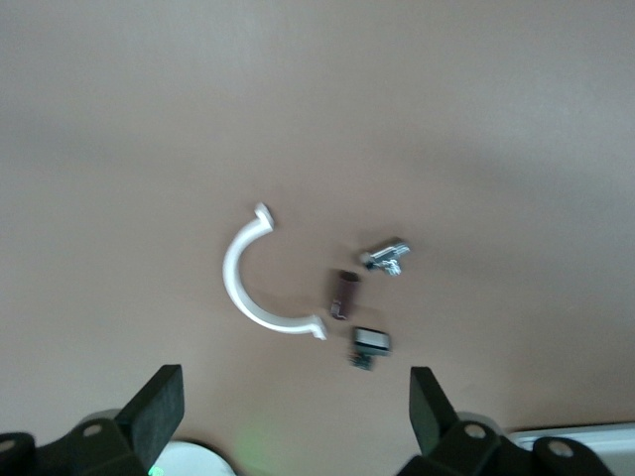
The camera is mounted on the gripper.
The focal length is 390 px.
Query: How far sideways must you move the gripper to be aligned with the curved white handle located at (256, 228) (cm)?
Result: 7.1 cm left
Query: what's the forward distance to the curved white handle located at (256, 228) from the fingertips along the tool axis
Measure in cm.
Result: 32.5 cm
Query: For the tool to point directly at the curved white handle located at (256, 228), does it move up or down in the camera picture?
Result: up
